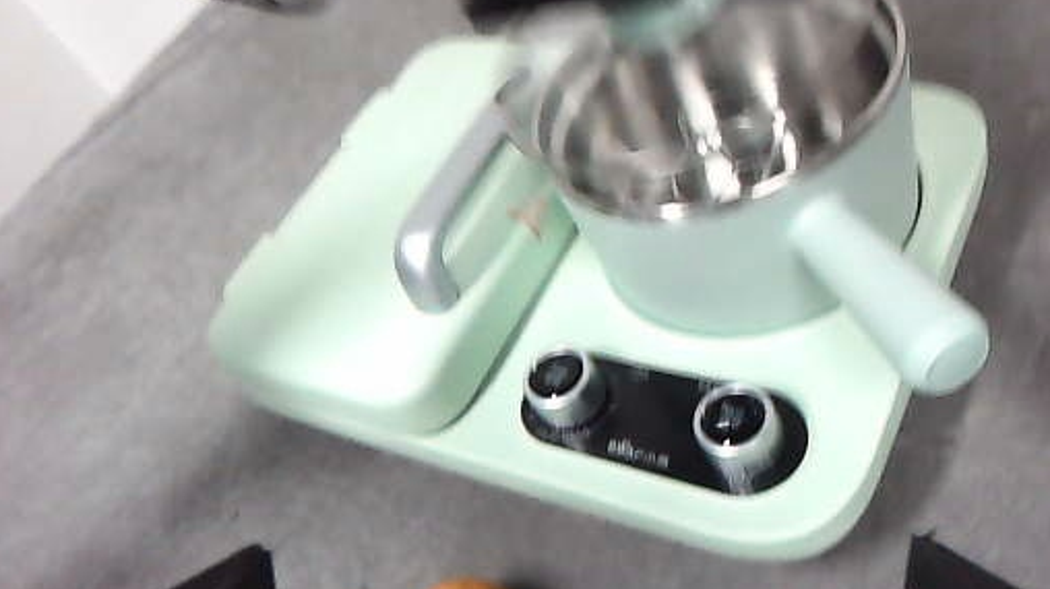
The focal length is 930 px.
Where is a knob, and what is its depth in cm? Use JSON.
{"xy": [565, 383], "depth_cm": 40.3}
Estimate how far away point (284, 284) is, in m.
0.495
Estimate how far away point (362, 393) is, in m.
0.432
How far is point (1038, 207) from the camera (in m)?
0.457
